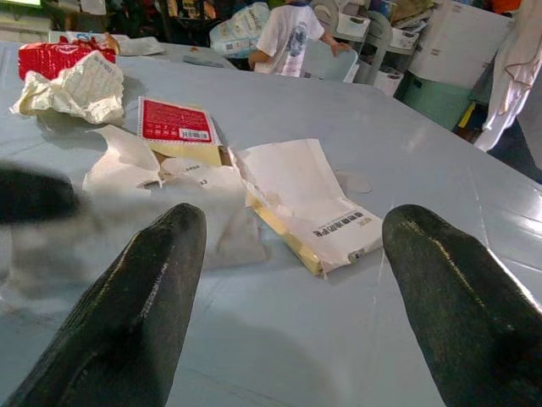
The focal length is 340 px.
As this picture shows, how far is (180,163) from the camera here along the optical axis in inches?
12.76

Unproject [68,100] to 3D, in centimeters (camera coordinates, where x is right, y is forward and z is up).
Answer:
(-19.6, 33.1, 9.5)

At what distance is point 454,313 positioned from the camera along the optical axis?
2.66 inches

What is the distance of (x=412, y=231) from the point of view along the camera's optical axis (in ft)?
0.283

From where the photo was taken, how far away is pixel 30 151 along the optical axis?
0.310m

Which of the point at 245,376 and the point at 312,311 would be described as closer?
the point at 245,376

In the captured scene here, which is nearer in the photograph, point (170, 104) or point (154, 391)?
point (154, 391)

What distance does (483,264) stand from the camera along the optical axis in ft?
0.222

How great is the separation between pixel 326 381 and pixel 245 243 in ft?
0.390

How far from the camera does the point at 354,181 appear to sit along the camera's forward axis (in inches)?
16.43

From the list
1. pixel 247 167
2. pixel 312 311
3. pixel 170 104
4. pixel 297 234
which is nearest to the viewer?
pixel 312 311

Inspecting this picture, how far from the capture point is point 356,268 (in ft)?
0.944

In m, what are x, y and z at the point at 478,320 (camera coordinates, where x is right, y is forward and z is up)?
(0.037, 0.061, -0.021)

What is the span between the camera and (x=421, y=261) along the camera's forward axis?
0.081 m

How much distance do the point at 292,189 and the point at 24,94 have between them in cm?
26.7

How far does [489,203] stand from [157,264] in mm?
510

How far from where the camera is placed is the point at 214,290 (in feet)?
0.769

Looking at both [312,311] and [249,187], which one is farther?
[249,187]

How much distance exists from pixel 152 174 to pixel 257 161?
101 millimetres

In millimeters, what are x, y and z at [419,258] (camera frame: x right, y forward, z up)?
(36, 82, -14)

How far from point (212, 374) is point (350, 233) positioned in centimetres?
17.3

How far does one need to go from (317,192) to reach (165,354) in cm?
30.3

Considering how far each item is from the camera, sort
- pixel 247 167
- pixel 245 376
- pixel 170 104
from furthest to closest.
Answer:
pixel 170 104, pixel 247 167, pixel 245 376
